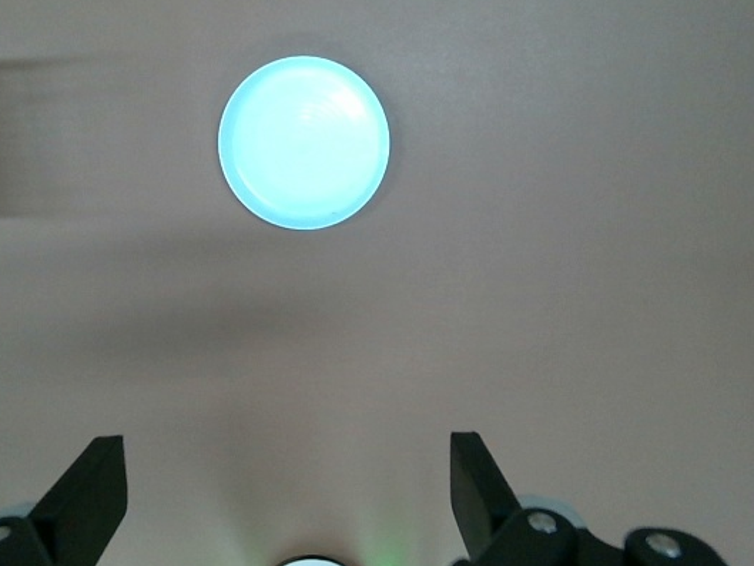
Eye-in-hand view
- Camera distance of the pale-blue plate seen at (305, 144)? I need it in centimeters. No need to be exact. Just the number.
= 61
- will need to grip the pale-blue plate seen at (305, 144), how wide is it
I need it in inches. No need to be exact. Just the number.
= 7
